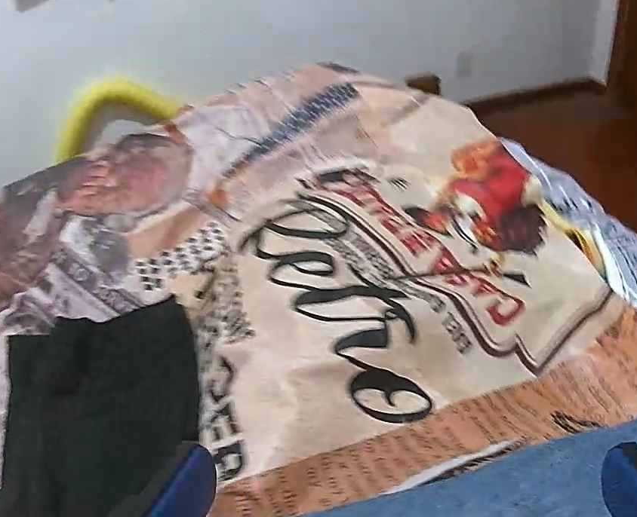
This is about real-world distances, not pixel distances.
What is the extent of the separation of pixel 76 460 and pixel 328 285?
11.56 inches

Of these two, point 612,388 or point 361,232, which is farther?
point 361,232

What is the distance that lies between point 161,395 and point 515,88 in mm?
1991

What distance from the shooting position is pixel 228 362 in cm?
35.0

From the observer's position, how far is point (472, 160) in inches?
20.21

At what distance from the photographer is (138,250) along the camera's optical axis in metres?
0.55

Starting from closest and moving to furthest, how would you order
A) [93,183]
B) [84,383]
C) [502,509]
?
[502,509]
[84,383]
[93,183]

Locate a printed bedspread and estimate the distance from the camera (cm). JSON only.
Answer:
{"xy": [330, 252], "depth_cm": 39.2}

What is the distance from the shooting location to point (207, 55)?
1288 mm

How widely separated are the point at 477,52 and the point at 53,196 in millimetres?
1645

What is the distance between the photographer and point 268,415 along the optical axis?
11.37 inches

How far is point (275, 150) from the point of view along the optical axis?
58.4 centimetres

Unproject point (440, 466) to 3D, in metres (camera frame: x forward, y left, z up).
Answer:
(0.259, -0.073, -0.129)

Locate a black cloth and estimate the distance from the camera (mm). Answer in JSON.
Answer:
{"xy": [96, 418], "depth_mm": 398}

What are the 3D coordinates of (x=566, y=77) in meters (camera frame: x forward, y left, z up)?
(1.919, -1.160, 0.939)

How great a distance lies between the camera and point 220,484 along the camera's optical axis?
0.27 meters

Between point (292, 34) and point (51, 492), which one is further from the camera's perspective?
point (292, 34)

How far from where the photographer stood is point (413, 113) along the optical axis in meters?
0.56

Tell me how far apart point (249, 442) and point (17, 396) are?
0.31 m
